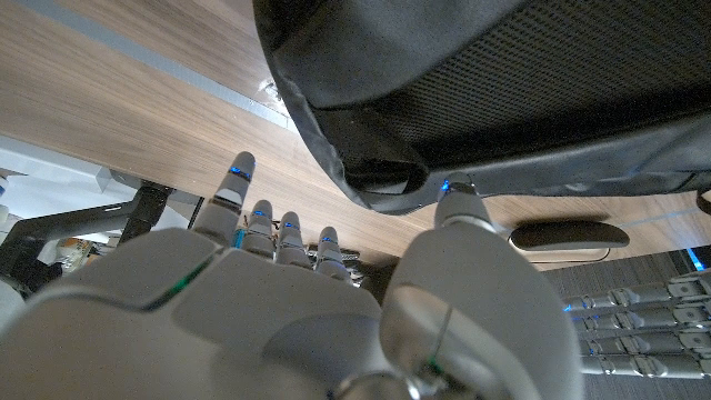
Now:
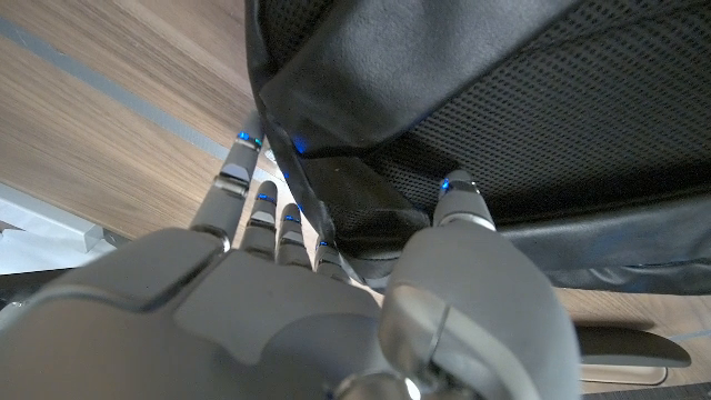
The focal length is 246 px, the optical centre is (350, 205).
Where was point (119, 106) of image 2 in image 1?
[102, 46]
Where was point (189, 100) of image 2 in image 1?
[178, 37]
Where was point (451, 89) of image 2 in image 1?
[453, 49]
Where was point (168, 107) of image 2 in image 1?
[156, 45]
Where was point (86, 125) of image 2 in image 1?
[70, 69]
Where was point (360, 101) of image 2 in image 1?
[370, 61]
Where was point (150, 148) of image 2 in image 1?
[145, 90]
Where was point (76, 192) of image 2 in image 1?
[76, 138]
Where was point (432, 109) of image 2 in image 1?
[436, 65]
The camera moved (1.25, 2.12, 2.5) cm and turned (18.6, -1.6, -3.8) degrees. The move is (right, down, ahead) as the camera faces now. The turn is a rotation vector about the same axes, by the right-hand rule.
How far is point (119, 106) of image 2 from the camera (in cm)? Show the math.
Same point in image 1: (102, 46)
Lens distortion: small, but non-square pixels can throw off triangulation
Depth ≈ 24.2 cm
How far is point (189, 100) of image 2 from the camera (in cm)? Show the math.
Same point in image 1: (178, 37)
Lens distortion: small, but non-square pixels can throw off triangulation
Depth ≈ 22.9 cm
